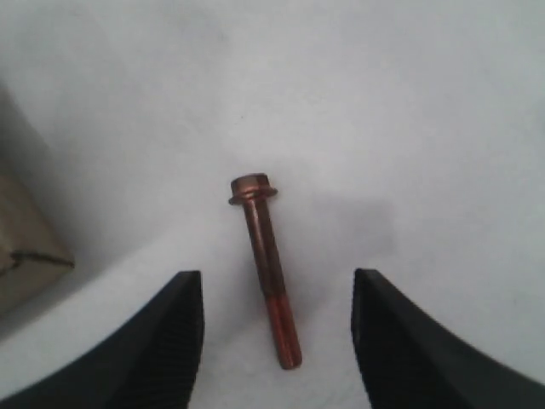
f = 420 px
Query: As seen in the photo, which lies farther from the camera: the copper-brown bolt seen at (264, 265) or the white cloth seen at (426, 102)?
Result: The white cloth.
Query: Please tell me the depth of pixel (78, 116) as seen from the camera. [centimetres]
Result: Roughly 17.3 cm.
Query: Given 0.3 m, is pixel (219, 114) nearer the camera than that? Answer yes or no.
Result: Yes.
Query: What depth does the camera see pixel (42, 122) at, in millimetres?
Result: Roughly 169 mm.
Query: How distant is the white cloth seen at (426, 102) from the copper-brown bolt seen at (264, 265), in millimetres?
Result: Roughly 117 mm.
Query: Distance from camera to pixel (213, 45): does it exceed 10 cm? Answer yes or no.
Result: Yes.
